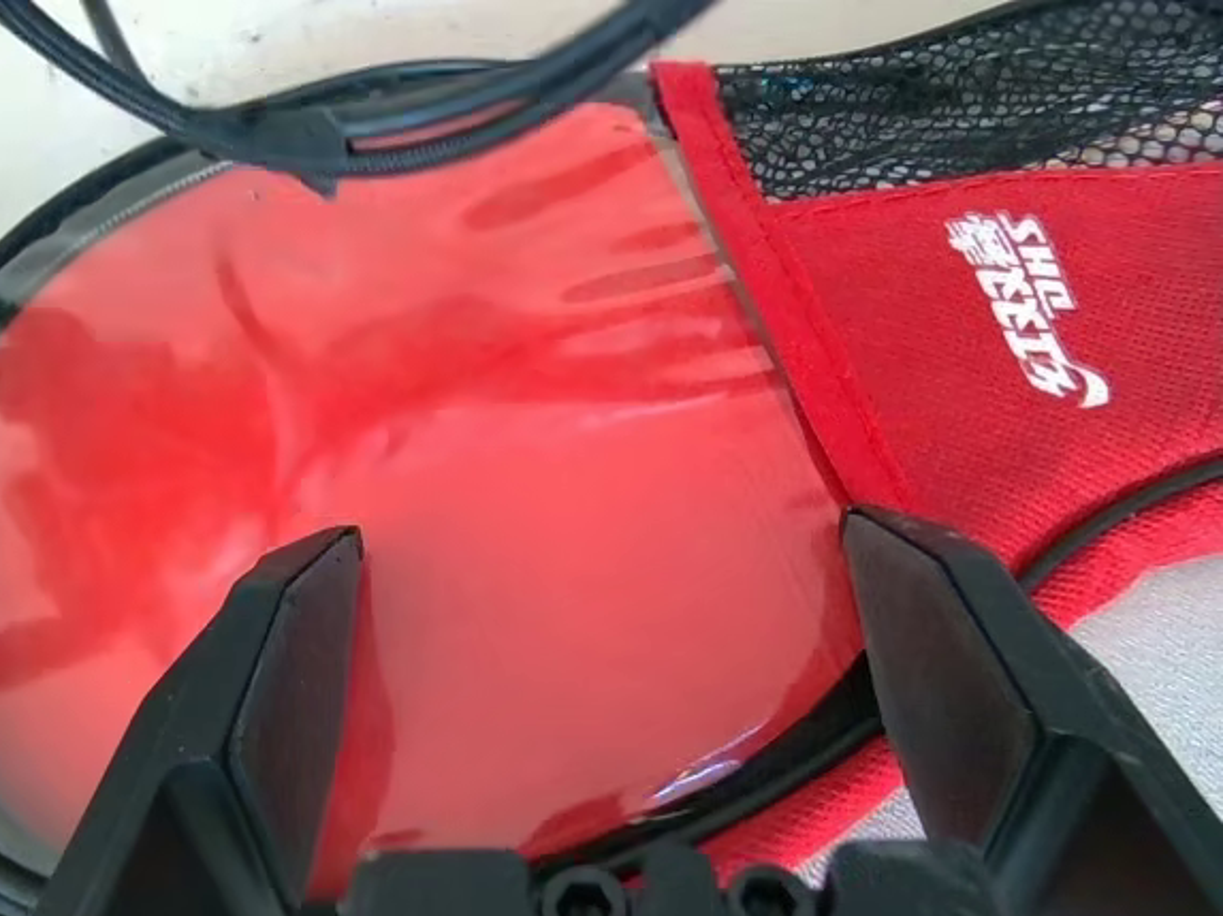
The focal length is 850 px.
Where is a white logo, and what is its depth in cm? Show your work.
Position in the image: (1012, 255)
Edge pixels: (1002, 327), (1067, 290)
Apparent size = √((1067 - 1002)² + (327 - 290)²) = 75 px
Physical size ≈ 1.3 cm
Depth = focal length × physical size / apparent size = 850 × 1.3 / 75 = 14.7 cm
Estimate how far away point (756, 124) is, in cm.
17.8
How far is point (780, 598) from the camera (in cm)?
12.5
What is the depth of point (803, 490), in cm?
13.3
